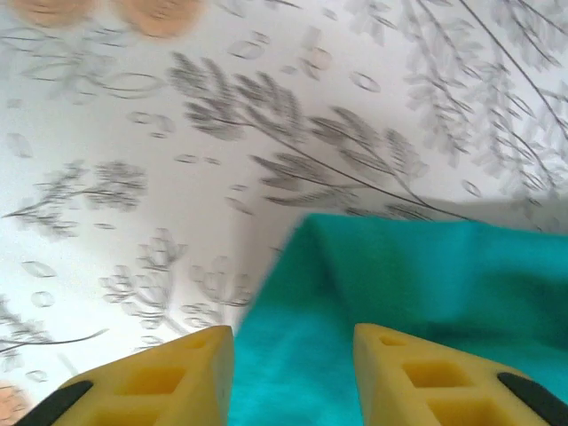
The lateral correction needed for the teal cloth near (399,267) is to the right.
